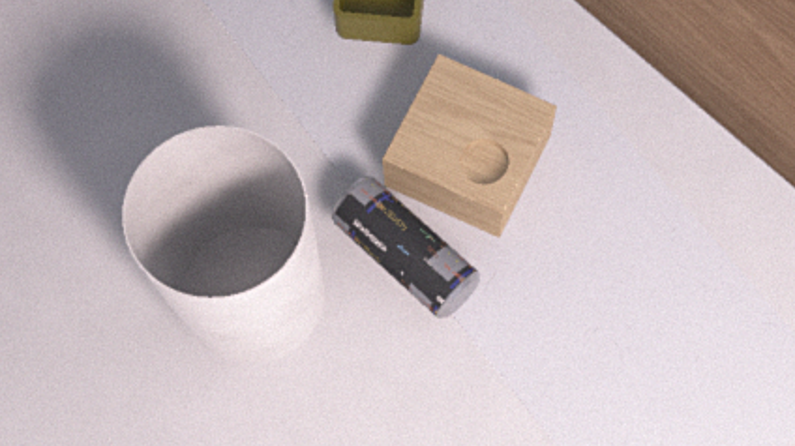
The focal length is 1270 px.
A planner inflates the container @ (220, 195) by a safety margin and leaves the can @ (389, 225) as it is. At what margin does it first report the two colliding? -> ~2.8 cm
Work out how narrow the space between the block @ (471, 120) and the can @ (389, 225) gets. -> ~0.9 cm
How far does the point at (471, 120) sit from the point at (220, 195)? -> ~22.4 cm
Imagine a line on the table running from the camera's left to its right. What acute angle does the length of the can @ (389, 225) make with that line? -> ~44°
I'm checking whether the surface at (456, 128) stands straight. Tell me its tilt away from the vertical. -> ~90°
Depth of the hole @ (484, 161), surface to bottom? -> ~1.1 cm
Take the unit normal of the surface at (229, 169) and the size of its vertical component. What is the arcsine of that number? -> ~1°
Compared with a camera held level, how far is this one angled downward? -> ~69°
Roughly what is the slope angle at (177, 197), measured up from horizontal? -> ~89°
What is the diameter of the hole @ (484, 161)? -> ~4.2 cm
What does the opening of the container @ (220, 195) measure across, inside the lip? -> ~13.2 cm
